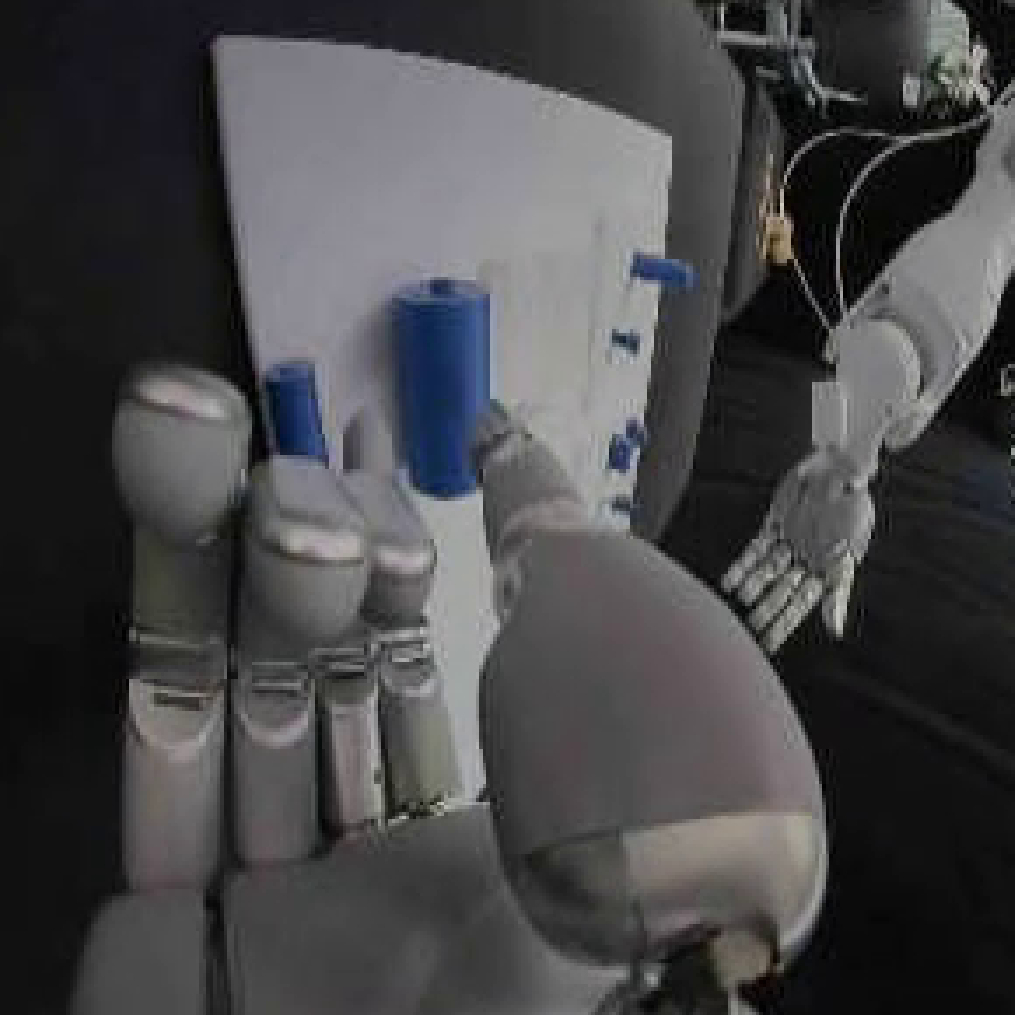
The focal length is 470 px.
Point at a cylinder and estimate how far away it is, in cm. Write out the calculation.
Location: (442, 344)
Endpoints: (400, 386), (488, 386)
Size in pixels = 488 − 400 = 88 px
Actual size ≈ 3.0 cm
Depth = focal length × actual size ÷ size in pixels = 470 × 3.0 ÷ 88 = 16.0 cm
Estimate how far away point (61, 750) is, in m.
0.10
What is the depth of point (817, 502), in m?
0.38
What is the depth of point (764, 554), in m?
0.41
